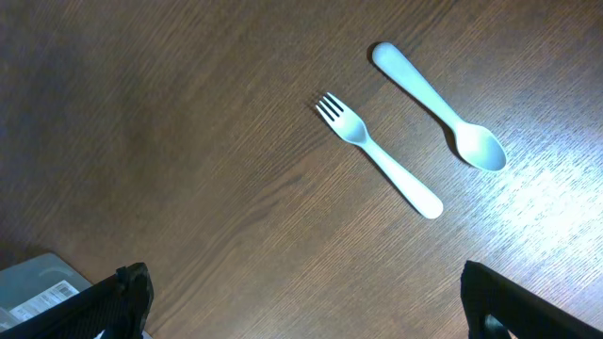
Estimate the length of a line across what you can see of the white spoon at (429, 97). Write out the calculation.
True span ~ 16.0 cm
Edges: (377, 45), (500, 168)
Apparent span = sqrt((500 - 377)**2 + (168 - 45)**2) = 174 px
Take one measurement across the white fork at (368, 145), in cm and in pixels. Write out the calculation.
True span ~ 16.0 cm
Edges: (322, 99), (438, 215)
Apparent span = sqrt((438 - 322)**2 + (215 - 99)**2) = 164 px
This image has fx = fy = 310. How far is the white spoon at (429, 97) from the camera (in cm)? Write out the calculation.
Distance from the camera = focal length * true span / apparent span = 310 * 16.0 / 174 = 28.5 cm
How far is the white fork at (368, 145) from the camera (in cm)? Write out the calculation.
Distance from the camera = focal length * true span / apparent span = 310 * 16.0 / 164 = 30.2 cm
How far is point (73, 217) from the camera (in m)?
0.336
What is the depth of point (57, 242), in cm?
34.2
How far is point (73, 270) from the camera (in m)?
0.343
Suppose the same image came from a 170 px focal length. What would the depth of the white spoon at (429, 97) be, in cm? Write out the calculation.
Distance from the camera = focal length * true span / apparent span = 170 * 16.0 / 174 = 15.6 cm
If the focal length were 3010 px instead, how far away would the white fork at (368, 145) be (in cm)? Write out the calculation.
Distance from the camera = focal length * true span / apparent span = 3010 * 16.0 / 164 = 293.7 cm
